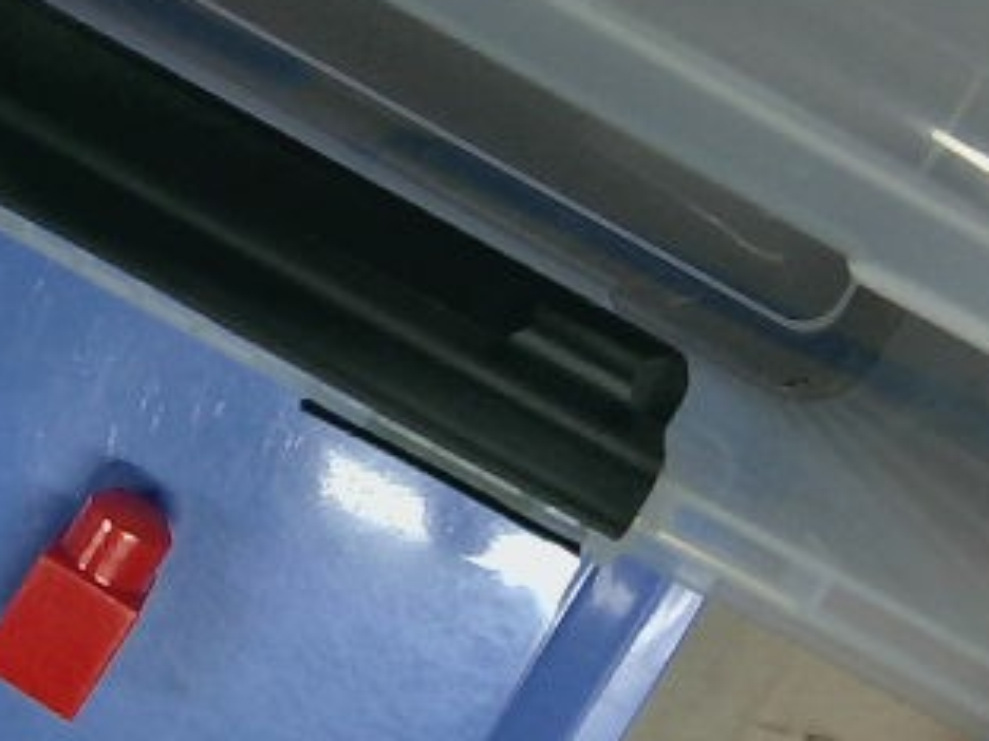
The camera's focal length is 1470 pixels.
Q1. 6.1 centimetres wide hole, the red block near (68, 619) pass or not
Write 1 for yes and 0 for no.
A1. 1

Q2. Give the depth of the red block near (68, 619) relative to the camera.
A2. Roughly 395 millimetres from the viewpoint.

